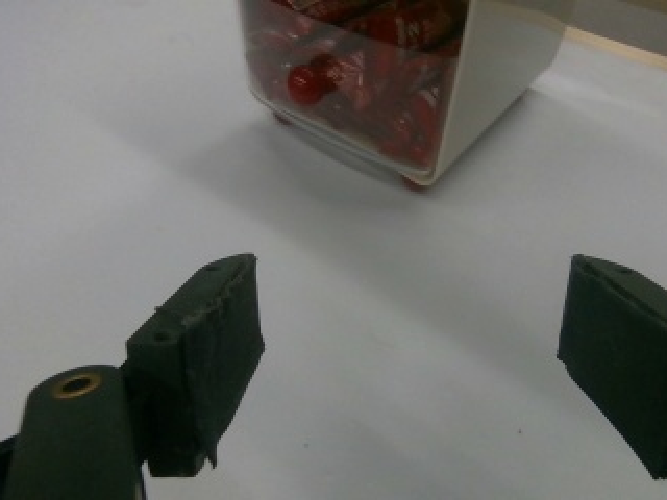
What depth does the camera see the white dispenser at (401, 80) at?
18.6 cm
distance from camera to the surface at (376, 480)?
14.9 cm
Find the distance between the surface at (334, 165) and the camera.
24.8 cm
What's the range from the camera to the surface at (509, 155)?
25.5 cm
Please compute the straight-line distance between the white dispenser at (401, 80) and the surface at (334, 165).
7.2 cm
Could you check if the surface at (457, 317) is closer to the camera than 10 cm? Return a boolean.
False
